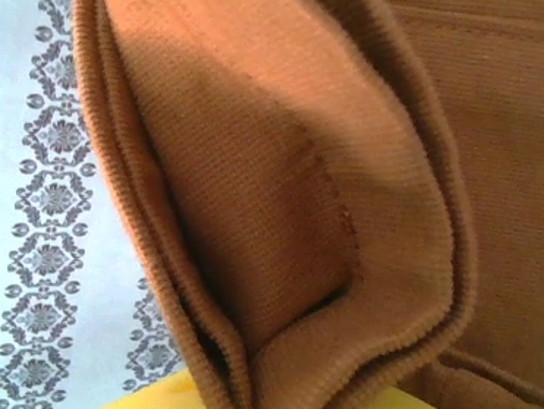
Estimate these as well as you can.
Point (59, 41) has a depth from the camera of 50 centimetres.
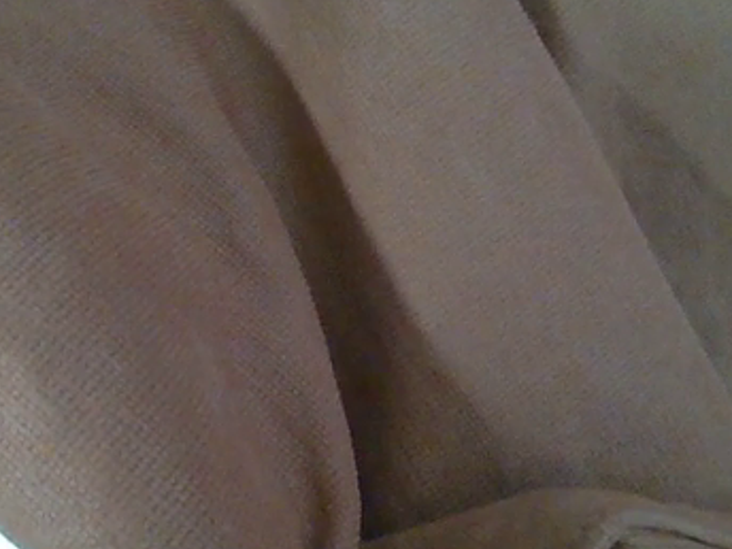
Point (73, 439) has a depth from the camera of 7 centimetres.
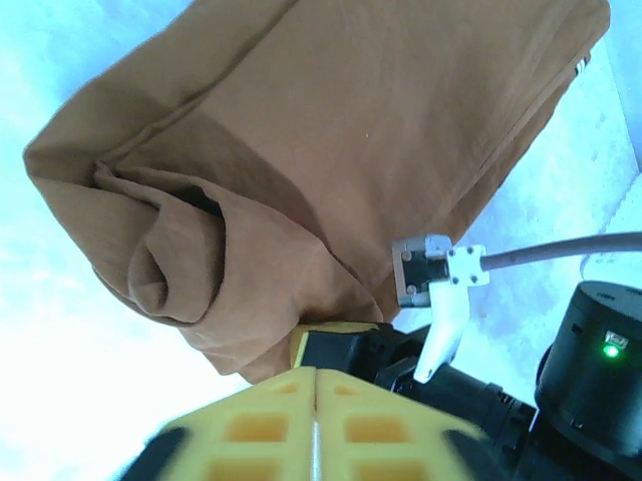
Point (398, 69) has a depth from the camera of 28 centimetres.
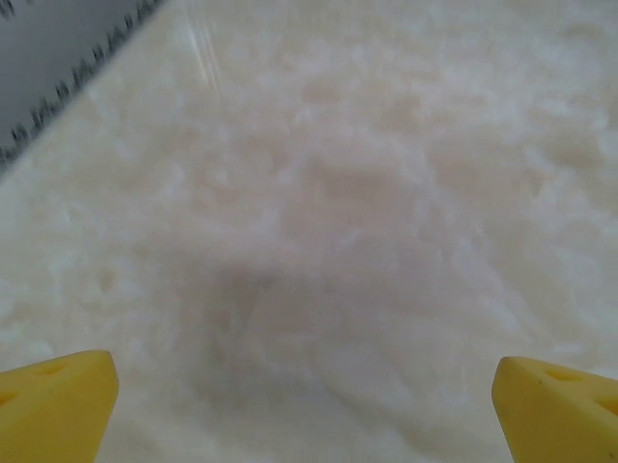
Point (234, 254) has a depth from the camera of 21 centimetres.
